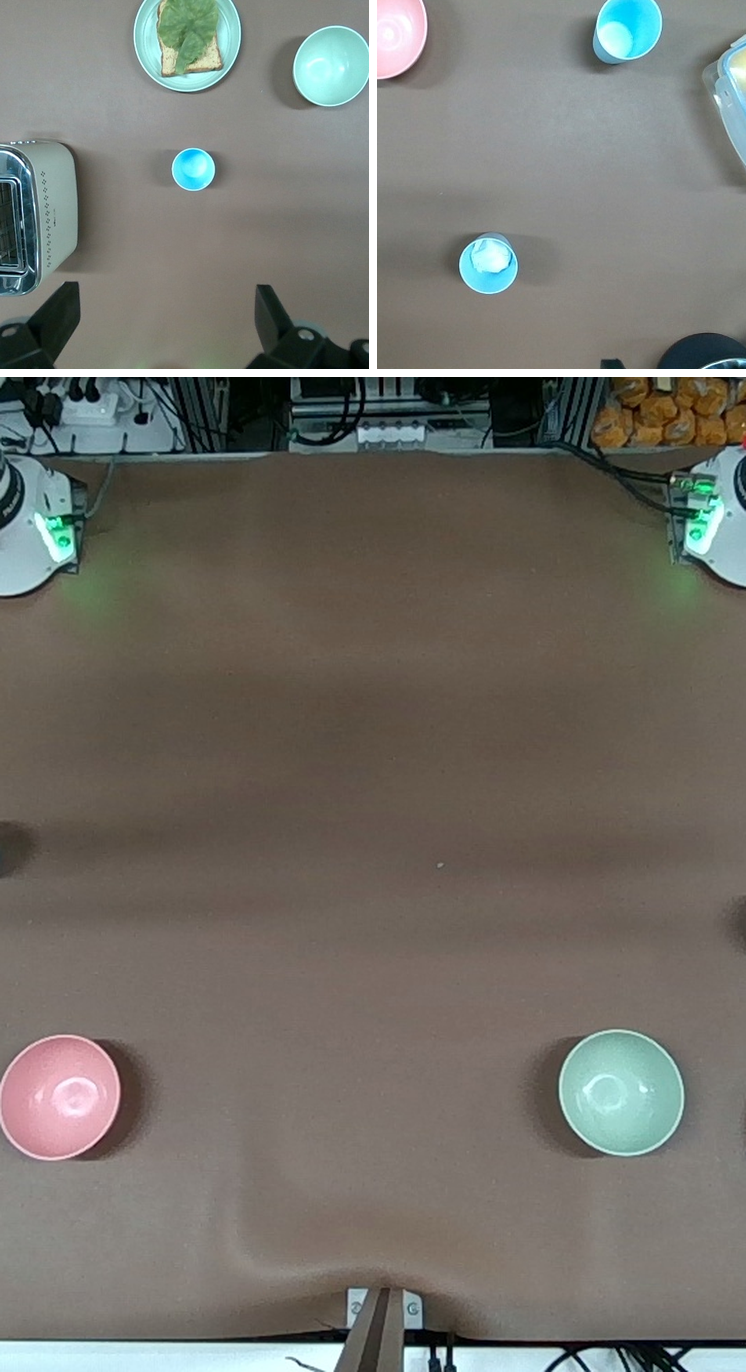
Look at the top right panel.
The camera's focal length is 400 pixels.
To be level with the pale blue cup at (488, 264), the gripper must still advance forty-one centimetres.
